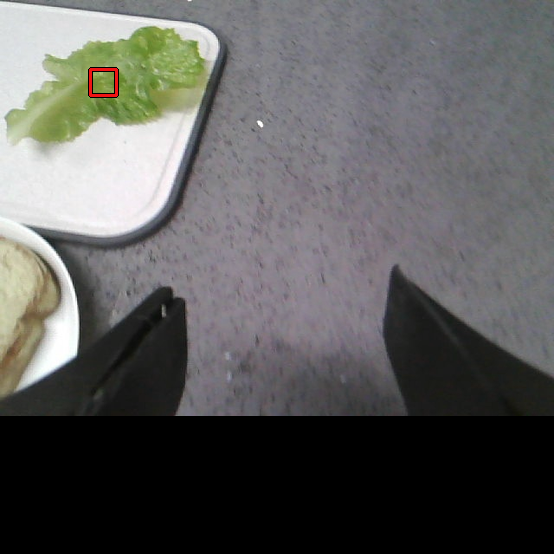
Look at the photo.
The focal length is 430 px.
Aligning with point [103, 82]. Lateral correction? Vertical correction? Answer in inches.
Roughly 5.6in left and 1.4in up.

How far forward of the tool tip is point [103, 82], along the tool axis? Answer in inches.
That'd be 10.2in.

